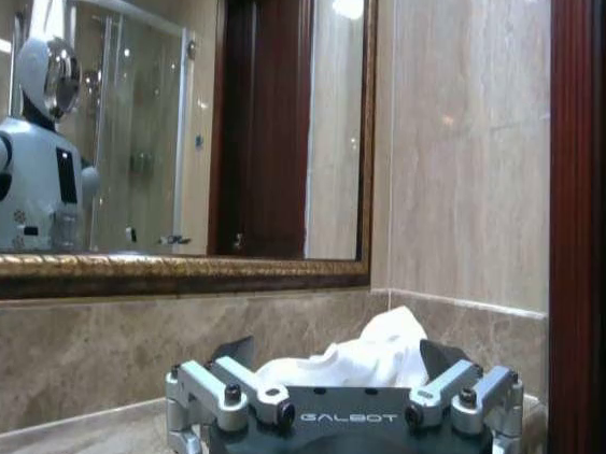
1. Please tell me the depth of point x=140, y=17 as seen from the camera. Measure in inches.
79.8 in.
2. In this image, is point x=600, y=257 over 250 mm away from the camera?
Yep.
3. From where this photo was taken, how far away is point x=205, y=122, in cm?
185.9 cm.
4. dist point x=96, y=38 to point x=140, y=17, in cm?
24.7 cm.
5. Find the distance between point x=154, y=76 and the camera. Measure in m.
2.128 m.
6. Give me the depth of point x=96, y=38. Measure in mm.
1934 mm.
